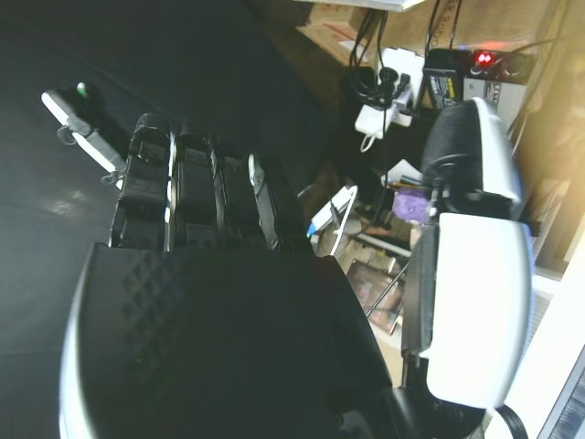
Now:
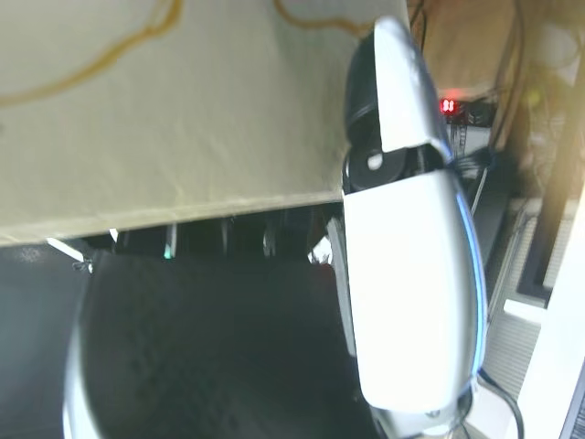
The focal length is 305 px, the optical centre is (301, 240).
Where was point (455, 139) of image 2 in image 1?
[486, 96]
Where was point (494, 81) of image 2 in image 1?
[536, 33]
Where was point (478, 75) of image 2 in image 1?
[520, 25]
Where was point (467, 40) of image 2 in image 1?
out of view
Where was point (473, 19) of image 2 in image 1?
out of view
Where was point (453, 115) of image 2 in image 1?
[488, 69]
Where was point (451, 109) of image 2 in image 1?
[486, 62]
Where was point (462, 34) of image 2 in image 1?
out of view
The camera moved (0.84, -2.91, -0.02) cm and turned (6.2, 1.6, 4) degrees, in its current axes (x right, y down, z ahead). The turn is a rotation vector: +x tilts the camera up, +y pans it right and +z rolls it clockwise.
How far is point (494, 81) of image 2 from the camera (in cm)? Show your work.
Same point in image 1: (536, 33)
Lens distortion: too large to triangulate
Depth by eye ≈ 49.6 cm
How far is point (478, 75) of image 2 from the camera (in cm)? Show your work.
Same point in image 1: (520, 25)
Lens distortion: too large to triangulate
Depth by eye ≈ 50.5 cm
